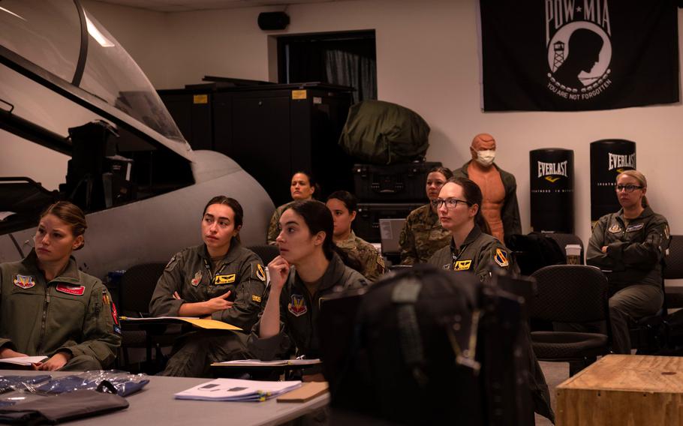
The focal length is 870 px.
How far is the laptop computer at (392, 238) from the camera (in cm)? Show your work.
Opposite edges: (393, 218), (393, 253)
Physical size ~ 28.7 cm
Size in the image = 253 - 218 = 35 px
Distance = focal length * physical size / size in the image = 870 * 28.7 / 35 = 713.4 cm
